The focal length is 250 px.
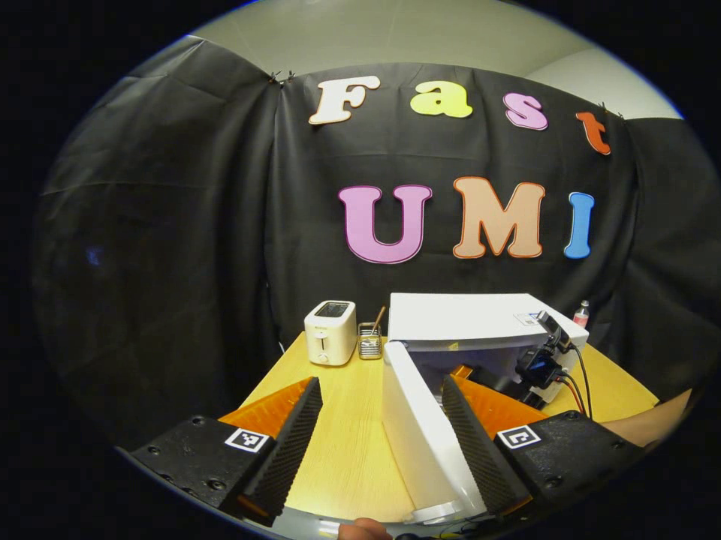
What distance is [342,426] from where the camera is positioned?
0.405 m

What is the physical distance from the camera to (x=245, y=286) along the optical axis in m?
0.747

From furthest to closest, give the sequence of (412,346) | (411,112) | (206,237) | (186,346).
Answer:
(411,112) > (206,237) > (186,346) > (412,346)

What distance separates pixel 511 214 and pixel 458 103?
1.693ft

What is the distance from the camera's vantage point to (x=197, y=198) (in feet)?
1.696

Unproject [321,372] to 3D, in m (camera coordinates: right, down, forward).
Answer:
(-0.115, 0.320, 0.604)

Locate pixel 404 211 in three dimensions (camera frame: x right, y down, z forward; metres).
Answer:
(0.138, -0.214, 0.742)

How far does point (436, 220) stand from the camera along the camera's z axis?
72.6 cm

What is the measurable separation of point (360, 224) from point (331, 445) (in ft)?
2.309

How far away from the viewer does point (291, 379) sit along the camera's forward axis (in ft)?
1.866

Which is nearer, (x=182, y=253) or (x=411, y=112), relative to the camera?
(x=182, y=253)

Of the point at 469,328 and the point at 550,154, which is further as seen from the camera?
the point at 550,154

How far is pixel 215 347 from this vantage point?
1.888 ft

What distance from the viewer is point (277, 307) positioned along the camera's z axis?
852mm

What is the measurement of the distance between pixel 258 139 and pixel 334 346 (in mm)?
818

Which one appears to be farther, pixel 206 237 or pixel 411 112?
pixel 411 112

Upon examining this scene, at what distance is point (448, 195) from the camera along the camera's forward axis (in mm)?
705

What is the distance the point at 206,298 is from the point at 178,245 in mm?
185

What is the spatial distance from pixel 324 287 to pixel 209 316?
0.405 metres

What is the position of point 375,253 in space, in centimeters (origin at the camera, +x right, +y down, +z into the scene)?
(5.0, -6.1, 78.7)

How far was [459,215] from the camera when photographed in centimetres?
70.9

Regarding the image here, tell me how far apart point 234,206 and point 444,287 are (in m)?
0.748

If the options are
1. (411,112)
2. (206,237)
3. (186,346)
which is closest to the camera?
(186,346)
